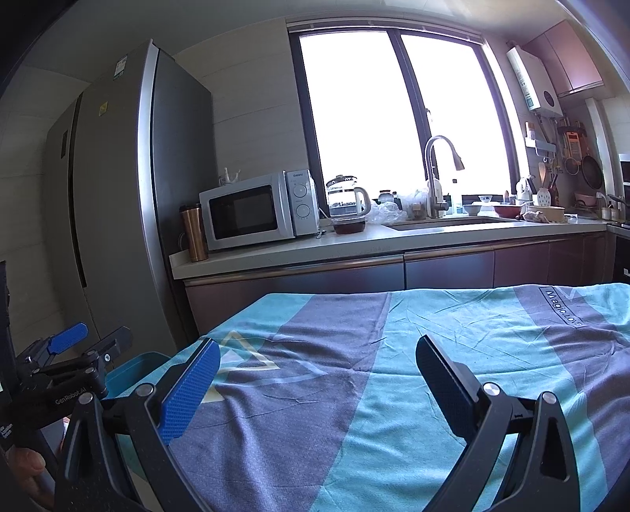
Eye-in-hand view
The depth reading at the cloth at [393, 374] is 0.25 m.
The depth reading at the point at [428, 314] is 0.37 m.
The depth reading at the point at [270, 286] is 0.72 m.
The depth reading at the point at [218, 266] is 0.71 m.
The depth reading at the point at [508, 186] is 1.20 m.
